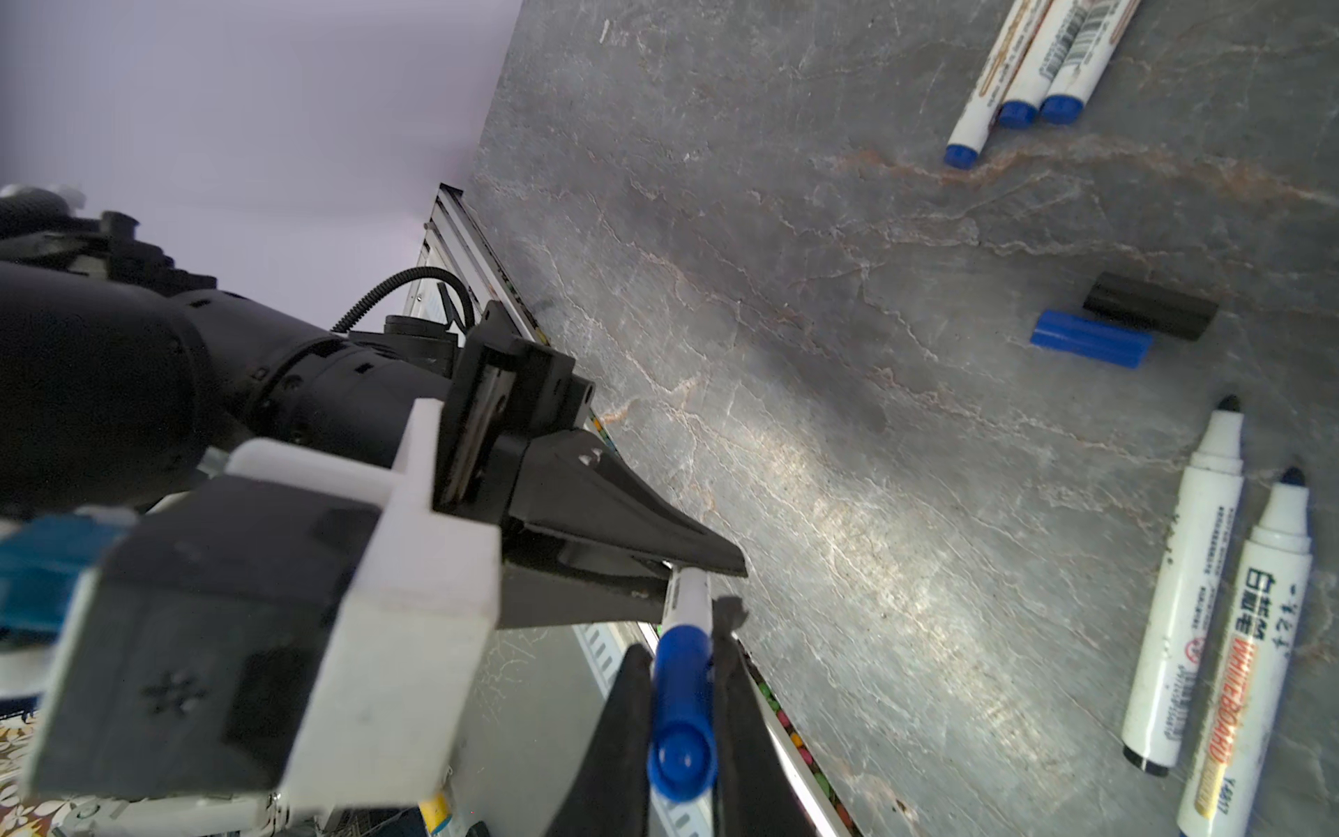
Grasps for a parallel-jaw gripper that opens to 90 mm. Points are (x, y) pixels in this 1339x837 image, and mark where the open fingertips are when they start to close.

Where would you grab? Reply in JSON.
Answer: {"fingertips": [[1078, 389], [1158, 255]]}

